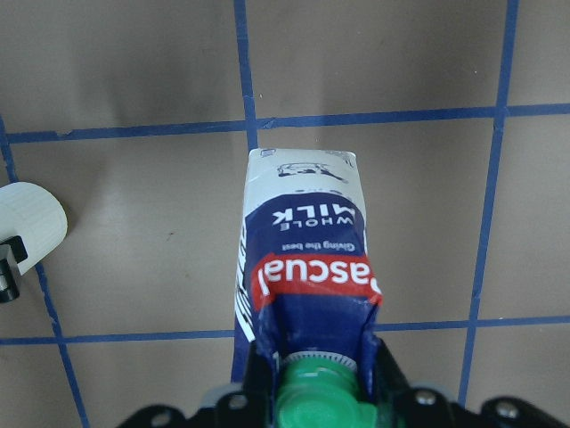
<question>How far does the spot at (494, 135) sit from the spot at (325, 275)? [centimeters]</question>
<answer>33 centimetres.</answer>
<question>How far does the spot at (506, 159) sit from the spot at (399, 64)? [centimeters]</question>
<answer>14 centimetres.</answer>
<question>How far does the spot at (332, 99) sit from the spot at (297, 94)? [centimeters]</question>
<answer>3 centimetres.</answer>
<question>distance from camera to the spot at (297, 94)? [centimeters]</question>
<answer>39 centimetres.</answer>
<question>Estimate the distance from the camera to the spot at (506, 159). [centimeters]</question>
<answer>41 centimetres.</answer>
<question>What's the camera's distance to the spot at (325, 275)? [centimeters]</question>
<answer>15 centimetres.</answer>
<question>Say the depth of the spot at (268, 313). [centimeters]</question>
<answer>14 centimetres.</answer>
